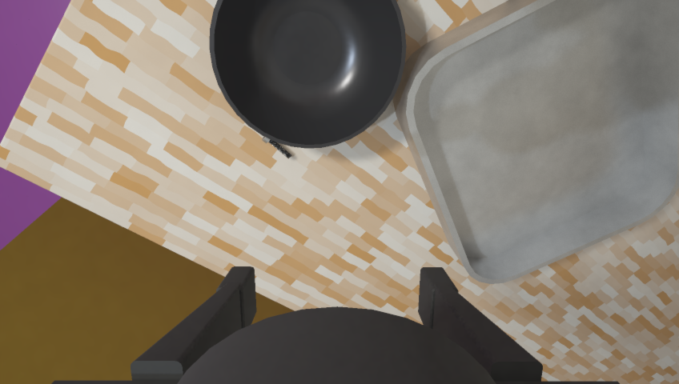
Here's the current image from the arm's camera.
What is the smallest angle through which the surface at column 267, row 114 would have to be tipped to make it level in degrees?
59
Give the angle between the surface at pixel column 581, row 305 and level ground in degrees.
0
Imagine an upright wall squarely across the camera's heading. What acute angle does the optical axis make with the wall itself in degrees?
29
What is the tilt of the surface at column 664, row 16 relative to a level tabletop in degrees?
90
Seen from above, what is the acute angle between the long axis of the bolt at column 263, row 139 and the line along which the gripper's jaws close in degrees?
45
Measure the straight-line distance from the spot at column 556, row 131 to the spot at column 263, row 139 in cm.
28.1
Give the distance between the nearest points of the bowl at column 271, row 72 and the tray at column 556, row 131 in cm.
1.3
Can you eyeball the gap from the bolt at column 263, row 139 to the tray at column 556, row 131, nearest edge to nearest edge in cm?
10.1
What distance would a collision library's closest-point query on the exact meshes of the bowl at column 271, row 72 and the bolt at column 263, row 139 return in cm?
2.5
